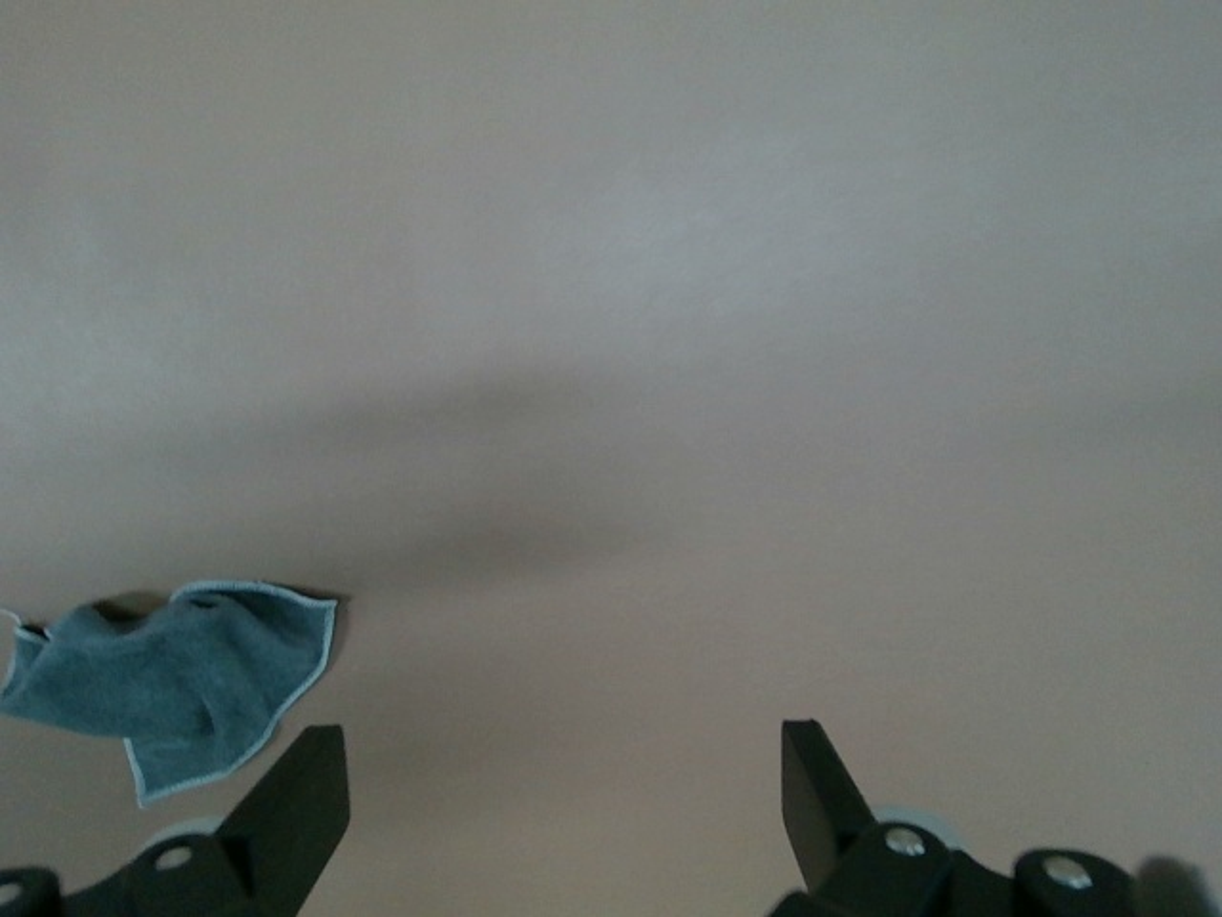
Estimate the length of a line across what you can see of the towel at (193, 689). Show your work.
True size ≈ 19.7 cm
Opposite edges: (42, 722), (326, 661)
Size in the image = sqrt((326 - 42)^2 + (722 - 661)^2) = 290 px
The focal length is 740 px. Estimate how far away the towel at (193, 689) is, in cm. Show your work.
Distance = focal length * true size / size in the image = 740 * 19.7 / 290 = 50.3 cm
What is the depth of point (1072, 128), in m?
0.47
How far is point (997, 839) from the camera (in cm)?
58.9
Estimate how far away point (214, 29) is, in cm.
44.9
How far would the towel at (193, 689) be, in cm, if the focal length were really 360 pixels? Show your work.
Distance = focal length * true size / size in the image = 360 * 19.7 / 290 = 24.5 cm
